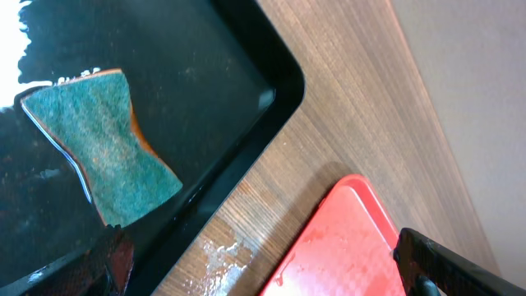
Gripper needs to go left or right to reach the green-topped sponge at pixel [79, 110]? left
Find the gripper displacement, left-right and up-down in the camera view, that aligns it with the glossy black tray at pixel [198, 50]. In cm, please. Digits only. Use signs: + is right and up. [-5.2, 4.9]
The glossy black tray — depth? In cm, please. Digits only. 21.5
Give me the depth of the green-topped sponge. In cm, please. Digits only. 14.6
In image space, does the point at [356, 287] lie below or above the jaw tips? below
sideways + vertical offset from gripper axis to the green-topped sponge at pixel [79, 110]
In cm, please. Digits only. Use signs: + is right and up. [-10.1, 2.7]
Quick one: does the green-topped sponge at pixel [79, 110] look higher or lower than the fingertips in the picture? higher
